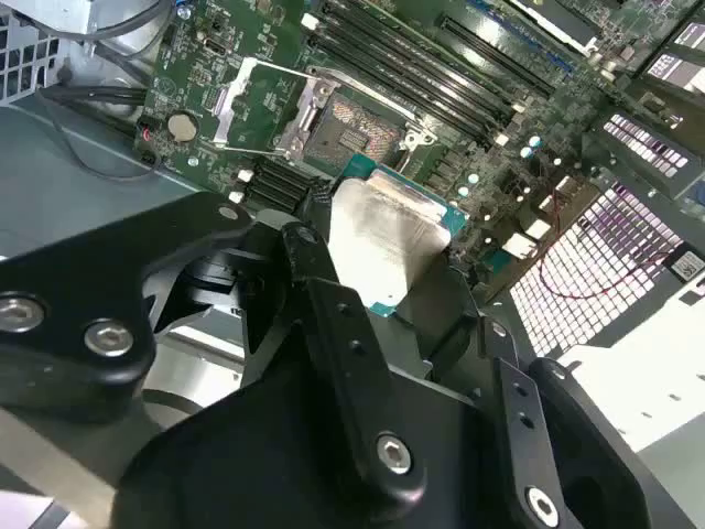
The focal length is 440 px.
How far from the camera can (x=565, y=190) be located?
32.2 centimetres

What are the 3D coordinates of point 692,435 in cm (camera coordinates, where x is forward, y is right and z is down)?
(50.2, 39.7, 20.1)

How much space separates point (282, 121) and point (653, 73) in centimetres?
24.4

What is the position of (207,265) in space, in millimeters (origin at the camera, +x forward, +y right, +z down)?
(101, -33, 1)

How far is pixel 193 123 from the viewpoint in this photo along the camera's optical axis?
0.311 m

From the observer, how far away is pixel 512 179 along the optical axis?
1.089ft

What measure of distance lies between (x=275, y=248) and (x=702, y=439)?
609mm

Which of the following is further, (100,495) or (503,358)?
(503,358)

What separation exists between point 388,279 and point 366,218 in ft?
0.072

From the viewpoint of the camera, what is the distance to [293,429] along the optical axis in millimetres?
68

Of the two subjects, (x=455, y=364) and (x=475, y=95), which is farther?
(x=475, y=95)

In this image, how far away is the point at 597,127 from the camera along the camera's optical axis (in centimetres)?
30.3

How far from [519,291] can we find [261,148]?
225 millimetres

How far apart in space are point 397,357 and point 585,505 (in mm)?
229

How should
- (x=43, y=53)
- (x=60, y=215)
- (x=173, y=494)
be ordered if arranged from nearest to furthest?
(x=173, y=494)
(x=60, y=215)
(x=43, y=53)

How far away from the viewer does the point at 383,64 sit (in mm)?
288

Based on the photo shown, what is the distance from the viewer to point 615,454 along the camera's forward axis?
0.089 metres

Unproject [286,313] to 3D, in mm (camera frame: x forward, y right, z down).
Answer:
(93, -13, 11)

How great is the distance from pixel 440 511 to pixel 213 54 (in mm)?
303

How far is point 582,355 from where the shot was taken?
0.832 ft

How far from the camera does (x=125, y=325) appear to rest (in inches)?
2.55

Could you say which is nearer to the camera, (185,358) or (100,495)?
(100,495)

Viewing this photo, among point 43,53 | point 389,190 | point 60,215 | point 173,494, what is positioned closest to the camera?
point 173,494
